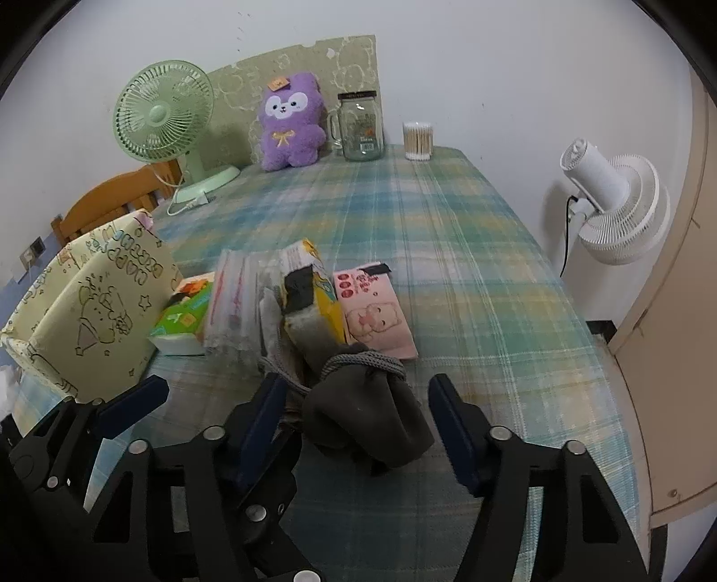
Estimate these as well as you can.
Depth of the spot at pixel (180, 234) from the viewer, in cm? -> Close to 34.8 cm.
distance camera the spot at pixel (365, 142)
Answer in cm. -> Estimated at 43.4 cm.
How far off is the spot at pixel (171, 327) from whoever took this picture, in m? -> 0.168 m, roughly.
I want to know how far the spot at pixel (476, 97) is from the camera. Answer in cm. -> Depth: 42.3 cm.
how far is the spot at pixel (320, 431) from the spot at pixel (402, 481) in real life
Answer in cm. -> Straight line: 5.1 cm.
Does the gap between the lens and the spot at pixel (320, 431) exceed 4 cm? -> Yes
